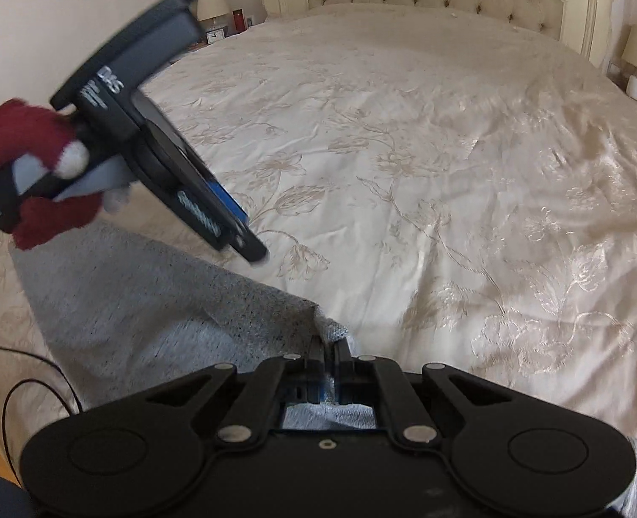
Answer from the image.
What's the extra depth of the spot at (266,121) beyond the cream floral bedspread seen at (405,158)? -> about 4.3 inches
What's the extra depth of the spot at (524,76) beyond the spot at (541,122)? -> about 6.3 inches
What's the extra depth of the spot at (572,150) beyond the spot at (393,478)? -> about 13.7 inches
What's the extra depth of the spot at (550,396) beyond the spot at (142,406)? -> about 5.1 inches
